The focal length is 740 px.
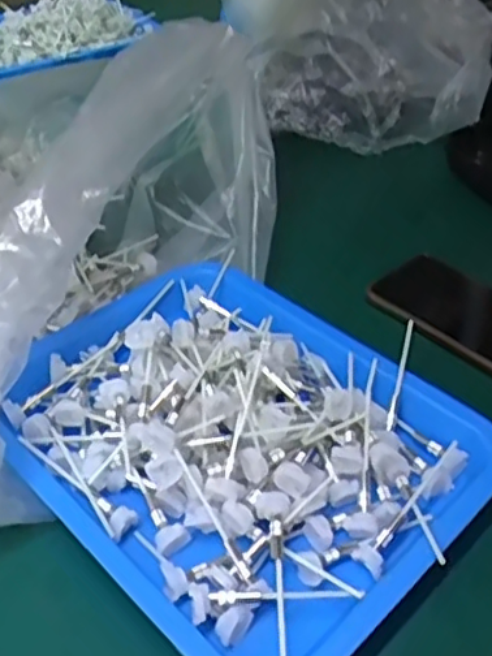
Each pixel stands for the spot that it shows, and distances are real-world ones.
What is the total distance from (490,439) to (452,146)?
16.27 inches

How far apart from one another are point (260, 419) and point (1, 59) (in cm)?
72.9

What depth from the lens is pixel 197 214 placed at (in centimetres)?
60.6

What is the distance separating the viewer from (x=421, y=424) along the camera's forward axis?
0.477 metres

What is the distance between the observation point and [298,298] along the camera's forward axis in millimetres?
827

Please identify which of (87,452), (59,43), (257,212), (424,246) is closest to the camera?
(87,452)

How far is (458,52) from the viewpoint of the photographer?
0.804 m

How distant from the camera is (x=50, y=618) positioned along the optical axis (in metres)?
0.400

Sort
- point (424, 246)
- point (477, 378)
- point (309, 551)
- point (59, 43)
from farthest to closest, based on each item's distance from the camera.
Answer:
point (59, 43) → point (424, 246) → point (477, 378) → point (309, 551)

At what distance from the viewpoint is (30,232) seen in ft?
1.438

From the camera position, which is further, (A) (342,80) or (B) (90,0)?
(B) (90,0)

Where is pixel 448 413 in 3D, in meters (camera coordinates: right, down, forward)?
(0.126, 0.052, 0.466)

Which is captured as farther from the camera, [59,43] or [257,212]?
[59,43]

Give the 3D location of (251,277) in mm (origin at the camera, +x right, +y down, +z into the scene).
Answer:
(5, -39, 572)

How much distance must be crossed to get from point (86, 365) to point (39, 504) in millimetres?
117

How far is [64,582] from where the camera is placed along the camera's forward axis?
416mm

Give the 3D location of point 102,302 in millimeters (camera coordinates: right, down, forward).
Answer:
(-109, -20, 559)

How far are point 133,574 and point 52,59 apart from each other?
0.789m

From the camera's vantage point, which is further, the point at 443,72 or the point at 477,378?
the point at 443,72

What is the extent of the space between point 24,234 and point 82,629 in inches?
8.63

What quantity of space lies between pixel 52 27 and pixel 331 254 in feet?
1.689

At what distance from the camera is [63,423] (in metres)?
0.465

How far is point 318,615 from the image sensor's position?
372 millimetres
